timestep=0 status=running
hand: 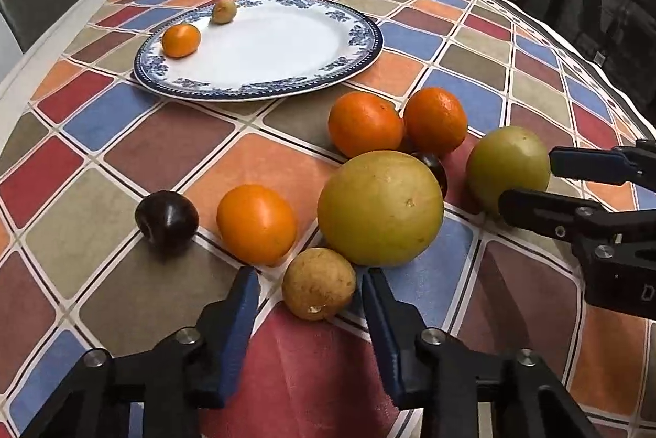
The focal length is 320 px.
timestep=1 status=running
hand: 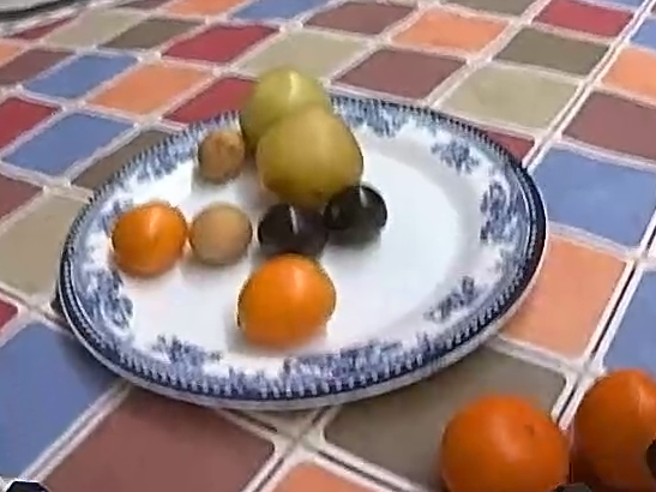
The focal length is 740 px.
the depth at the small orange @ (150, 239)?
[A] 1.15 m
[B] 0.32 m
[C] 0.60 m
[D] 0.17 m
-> [B]
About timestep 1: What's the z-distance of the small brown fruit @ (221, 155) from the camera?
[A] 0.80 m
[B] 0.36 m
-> [B]
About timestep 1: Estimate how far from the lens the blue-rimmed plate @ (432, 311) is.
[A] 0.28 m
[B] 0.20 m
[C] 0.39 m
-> [A]
